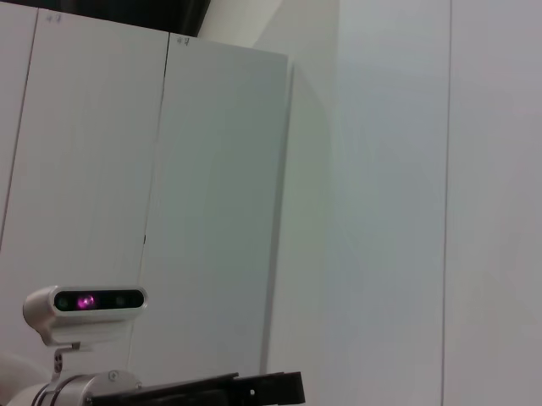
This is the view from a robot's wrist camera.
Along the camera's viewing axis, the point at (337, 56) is 44.4 in out.
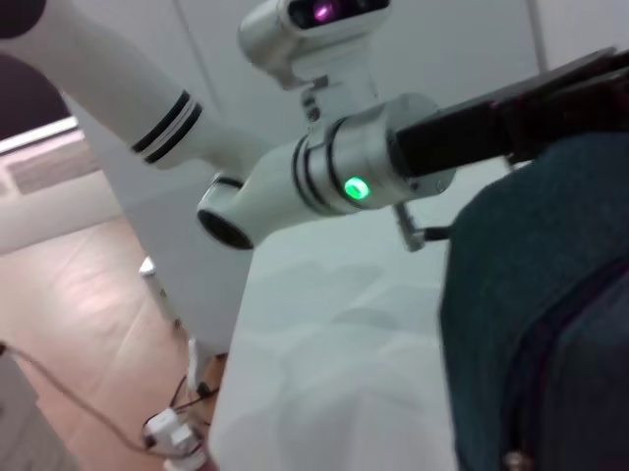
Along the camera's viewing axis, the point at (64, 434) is 66.6 in out.
